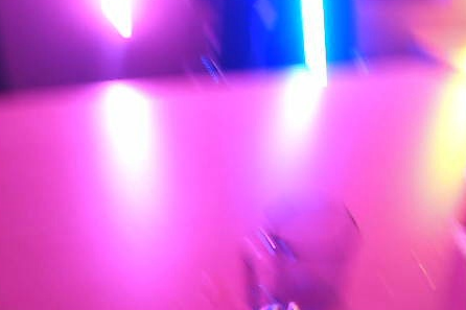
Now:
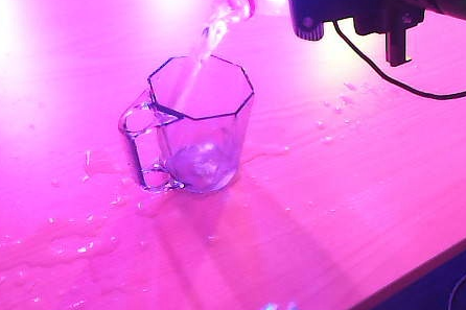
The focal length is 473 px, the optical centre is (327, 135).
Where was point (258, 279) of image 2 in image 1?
out of view
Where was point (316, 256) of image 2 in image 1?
out of view
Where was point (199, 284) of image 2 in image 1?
out of view
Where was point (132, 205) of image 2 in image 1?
out of view
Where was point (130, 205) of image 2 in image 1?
out of view
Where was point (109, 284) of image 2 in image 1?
out of view
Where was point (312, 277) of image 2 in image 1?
out of view
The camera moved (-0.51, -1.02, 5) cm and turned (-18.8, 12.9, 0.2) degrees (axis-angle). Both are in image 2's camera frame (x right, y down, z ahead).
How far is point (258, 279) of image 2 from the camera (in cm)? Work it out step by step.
Same point in image 1: out of view, so can't triangulate
Estimated depth ≈ 38.5 cm
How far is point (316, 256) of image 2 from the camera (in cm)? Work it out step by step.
Same point in image 1: out of view, so can't triangulate
Estimated depth ≈ 41.0 cm
